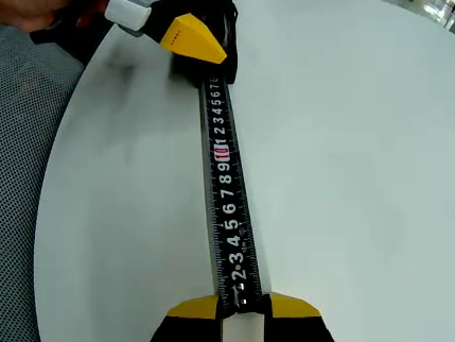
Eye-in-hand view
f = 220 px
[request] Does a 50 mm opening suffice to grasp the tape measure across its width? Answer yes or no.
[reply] Yes.
